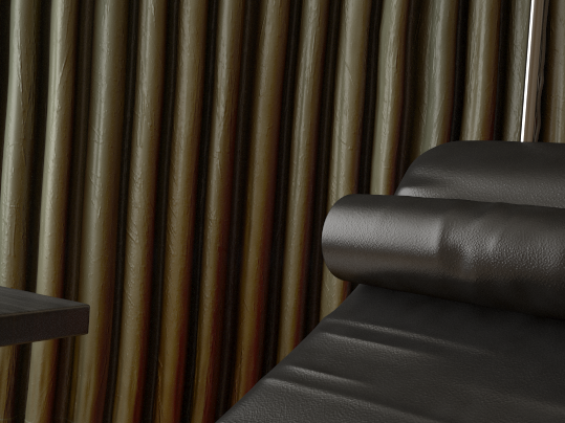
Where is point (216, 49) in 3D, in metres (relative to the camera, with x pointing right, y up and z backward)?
(-0.15, 0.38, -2.15)

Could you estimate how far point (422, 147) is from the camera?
2162 millimetres

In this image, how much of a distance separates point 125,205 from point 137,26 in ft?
1.37

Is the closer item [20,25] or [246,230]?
[20,25]

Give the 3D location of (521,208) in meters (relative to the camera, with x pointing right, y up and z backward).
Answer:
(0.30, 0.00, -1.17)

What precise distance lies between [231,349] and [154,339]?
0.63ft

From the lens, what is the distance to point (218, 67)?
84.1 inches

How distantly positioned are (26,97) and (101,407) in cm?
73

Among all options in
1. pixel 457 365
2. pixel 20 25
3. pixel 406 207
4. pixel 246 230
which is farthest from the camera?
pixel 246 230

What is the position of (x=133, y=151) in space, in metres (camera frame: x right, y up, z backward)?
(-0.34, 0.14, -2.11)

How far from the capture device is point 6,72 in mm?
2147

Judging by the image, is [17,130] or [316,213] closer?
[17,130]

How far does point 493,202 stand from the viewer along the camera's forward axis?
4.00 ft

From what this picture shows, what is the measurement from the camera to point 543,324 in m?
1.19

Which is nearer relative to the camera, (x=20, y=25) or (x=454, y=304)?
(x=454, y=304)

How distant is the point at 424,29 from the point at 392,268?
1048 mm

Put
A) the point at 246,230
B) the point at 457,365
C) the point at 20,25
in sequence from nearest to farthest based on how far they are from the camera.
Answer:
the point at 457,365 → the point at 20,25 → the point at 246,230

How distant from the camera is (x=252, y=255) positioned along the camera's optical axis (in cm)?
219

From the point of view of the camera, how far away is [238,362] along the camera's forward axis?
2.22 metres

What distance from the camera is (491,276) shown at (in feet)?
3.79

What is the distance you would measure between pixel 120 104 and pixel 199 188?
11.2 inches

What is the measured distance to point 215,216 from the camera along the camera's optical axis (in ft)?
7.04

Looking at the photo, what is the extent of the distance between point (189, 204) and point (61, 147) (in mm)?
320
